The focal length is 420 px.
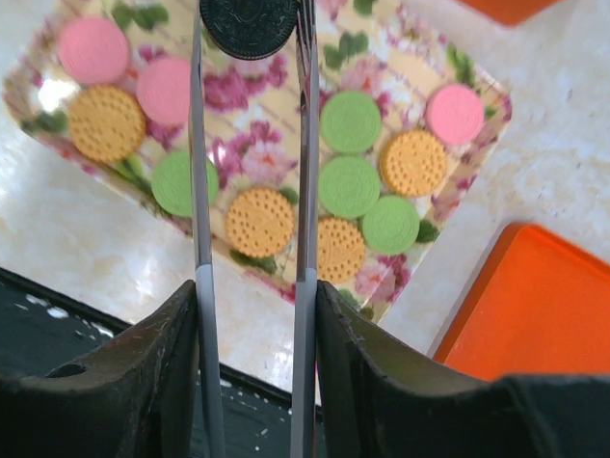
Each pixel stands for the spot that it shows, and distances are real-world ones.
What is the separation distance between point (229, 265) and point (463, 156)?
0.631 ft

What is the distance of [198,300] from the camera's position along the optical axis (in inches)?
4.75

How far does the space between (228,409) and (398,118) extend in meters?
0.246

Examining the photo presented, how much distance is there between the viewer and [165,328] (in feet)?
0.307

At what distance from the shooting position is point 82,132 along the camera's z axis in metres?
0.257

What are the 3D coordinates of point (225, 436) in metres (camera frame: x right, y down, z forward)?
(-0.058, 0.153, 0.301)

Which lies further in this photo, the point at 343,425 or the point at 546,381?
the point at 343,425

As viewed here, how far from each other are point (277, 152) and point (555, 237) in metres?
0.227

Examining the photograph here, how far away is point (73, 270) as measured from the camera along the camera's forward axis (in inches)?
10.78

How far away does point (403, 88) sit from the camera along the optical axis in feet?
1.015

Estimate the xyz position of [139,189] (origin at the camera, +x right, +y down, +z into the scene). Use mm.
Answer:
(-112, -27, 272)

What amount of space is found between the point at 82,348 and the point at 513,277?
0.328 m

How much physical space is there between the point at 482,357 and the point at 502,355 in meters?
0.018

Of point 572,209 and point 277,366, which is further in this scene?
point 572,209

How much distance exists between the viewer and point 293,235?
0.298 m

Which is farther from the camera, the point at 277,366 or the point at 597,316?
the point at 597,316

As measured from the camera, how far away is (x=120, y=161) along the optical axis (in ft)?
0.892

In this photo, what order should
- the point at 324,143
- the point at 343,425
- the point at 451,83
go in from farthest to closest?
the point at 451,83 > the point at 324,143 > the point at 343,425

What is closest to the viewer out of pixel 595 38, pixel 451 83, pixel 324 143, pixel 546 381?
pixel 546 381

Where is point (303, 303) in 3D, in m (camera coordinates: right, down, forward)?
(-0.001, 0.023, 0.128)

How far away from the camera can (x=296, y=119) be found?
293 mm

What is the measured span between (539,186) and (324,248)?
184 mm

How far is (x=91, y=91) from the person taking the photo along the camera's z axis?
0.840 ft
